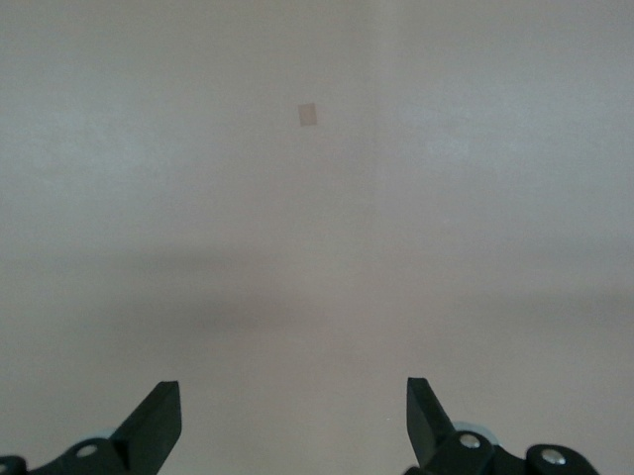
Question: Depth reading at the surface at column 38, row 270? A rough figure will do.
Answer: approx. 22 inches

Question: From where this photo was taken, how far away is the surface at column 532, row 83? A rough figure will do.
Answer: approx. 20 inches

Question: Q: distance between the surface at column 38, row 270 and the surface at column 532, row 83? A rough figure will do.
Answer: approx. 30 inches

